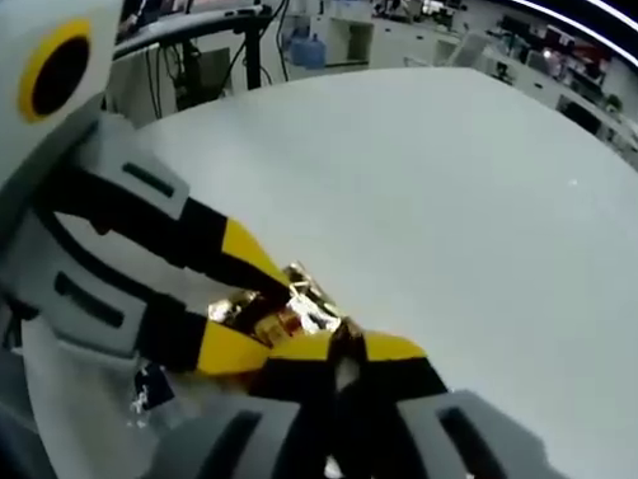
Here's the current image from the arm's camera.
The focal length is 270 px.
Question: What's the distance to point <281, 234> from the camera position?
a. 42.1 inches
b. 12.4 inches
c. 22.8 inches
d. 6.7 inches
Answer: d

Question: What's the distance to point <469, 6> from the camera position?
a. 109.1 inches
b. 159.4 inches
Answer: a

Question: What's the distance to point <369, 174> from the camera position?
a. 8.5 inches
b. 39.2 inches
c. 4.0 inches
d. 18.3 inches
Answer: a

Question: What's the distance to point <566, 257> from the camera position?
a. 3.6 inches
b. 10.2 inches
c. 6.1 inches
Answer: c

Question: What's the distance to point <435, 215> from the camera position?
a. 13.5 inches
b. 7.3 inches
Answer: b

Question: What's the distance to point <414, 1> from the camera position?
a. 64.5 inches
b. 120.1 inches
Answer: b

